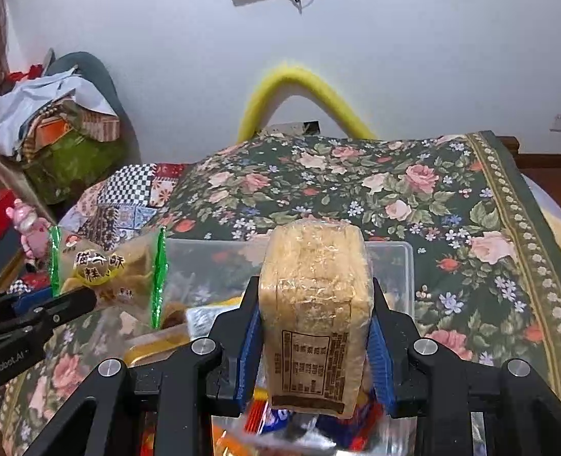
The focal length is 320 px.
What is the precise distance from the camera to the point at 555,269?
227 millimetres

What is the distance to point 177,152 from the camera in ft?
5.220

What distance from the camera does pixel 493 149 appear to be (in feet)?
1.328

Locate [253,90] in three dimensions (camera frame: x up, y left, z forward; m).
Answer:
(0.594, 0.128, 1.287)

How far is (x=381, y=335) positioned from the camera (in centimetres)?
8.7

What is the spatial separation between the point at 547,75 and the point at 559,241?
125.3cm

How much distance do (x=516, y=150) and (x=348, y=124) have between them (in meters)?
0.806

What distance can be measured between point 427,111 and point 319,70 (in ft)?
1.617

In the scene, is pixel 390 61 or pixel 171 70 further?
pixel 171 70

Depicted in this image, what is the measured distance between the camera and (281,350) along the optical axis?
10.6cm

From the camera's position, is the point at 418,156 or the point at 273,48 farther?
the point at 273,48

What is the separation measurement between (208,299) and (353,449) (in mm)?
231

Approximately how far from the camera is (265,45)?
1.137 m

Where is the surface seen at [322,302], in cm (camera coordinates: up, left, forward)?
(-2.3, -1.3, 9.6)

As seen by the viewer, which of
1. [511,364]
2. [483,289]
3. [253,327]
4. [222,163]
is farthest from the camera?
[222,163]

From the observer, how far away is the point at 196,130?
147.7 cm

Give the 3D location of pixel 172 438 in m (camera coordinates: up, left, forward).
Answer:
(-0.043, 0.023, 0.051)

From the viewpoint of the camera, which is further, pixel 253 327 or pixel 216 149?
pixel 216 149

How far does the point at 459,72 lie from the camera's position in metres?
1.024

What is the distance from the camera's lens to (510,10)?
30.20 inches

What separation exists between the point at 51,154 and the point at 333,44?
1329mm

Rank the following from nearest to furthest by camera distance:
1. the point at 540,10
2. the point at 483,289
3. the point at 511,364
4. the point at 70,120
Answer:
1. the point at 511,364
2. the point at 483,289
3. the point at 540,10
4. the point at 70,120

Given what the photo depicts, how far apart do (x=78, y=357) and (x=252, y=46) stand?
124.1 centimetres
